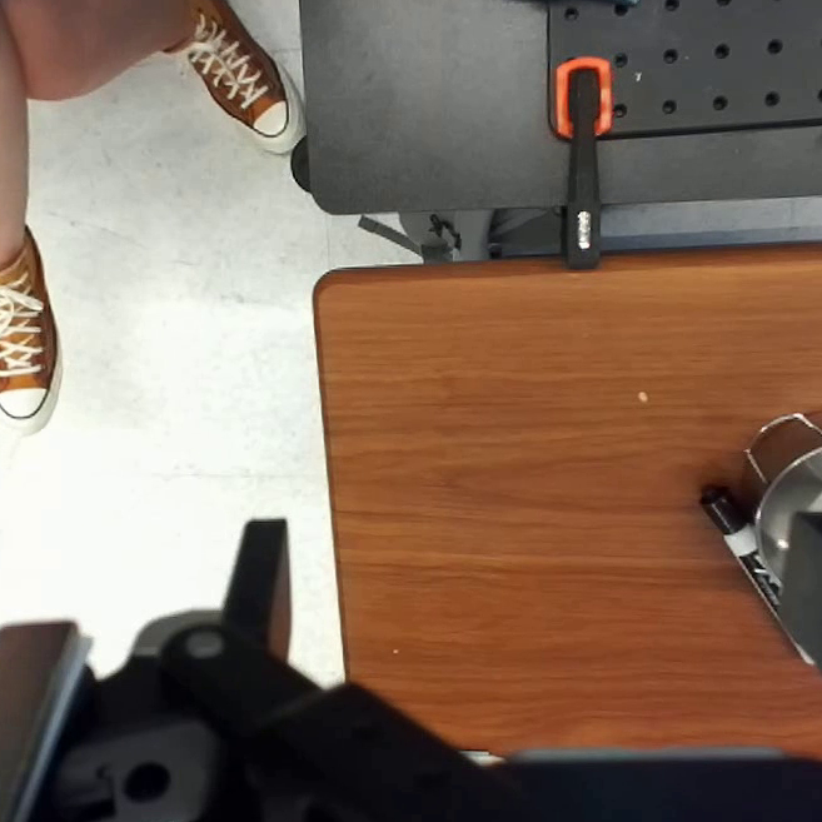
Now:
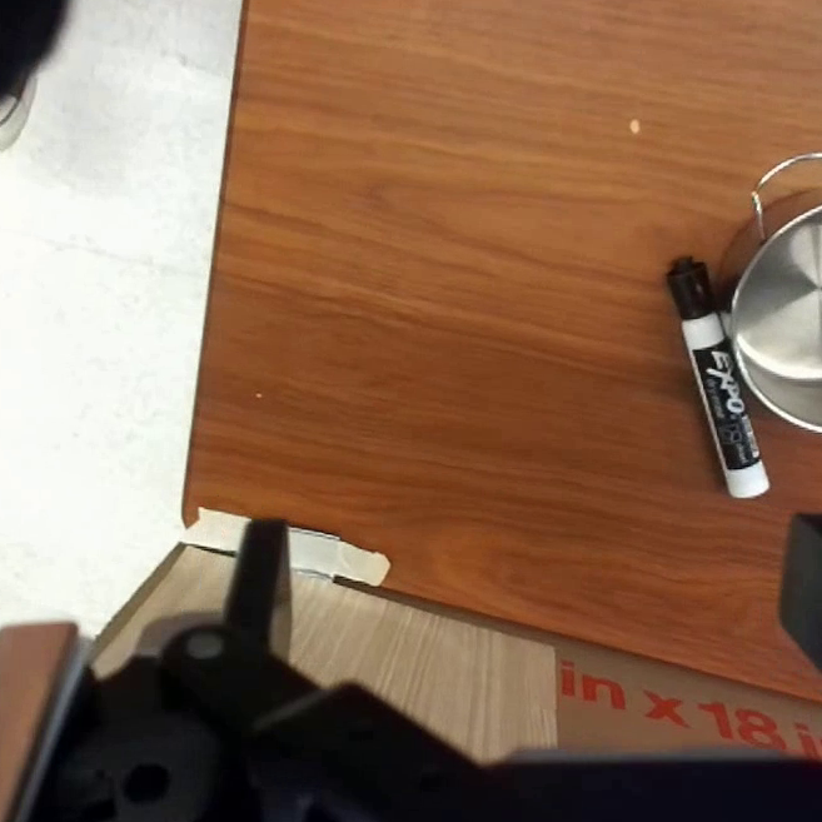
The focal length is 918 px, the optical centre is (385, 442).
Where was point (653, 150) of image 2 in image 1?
[663, 411]
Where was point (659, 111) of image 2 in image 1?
[660, 383]
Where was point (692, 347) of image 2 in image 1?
[737, 553]
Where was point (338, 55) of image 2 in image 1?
[400, 391]
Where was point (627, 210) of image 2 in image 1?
[655, 458]
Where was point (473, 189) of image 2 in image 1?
[528, 465]
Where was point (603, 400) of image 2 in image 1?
[677, 604]
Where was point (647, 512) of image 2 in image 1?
[739, 685]
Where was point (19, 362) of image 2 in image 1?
[149, 584]
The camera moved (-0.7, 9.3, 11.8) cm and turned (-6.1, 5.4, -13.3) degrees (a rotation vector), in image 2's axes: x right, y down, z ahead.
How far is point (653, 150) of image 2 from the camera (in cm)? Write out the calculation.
Same point in image 1: (663, 411)
Lens distortion: small
With the camera's turn undone = (663, 411) rotated by (6.1, -5.4, 13.3) degrees = (584, 369)
Shift in y = 369 − 150 = 219 px
Pixels from centre = 369 − 442 = -73 px
Depth = (focal length × move down − pixels from centre × move ahead) / shift = (918 × 9.3 − (-73) × 11.8) / 219 = (8537.4 − (-861.4)) / 219 = 9398.8 / 219 = 42.9 cm
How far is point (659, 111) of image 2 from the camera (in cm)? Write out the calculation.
Same point in image 1: (660, 383)
Lens distortion: small
With the camera's turn undone = (660, 383) rotated by (6.1, -5.4, 13.3) degrees = (588, 342)
Shift in y = 342 − 111 = 231 px
Pixels from centre = 342 − 442 = -100 px
Depth = (focal length × move down − pixels from centre × move ahead) / shift = (918 × 9.3 − (-100) × 11.8) / 231 = (8537.4 − (-1180)) / 231 = 9717.4 / 231 = 42.1 cm
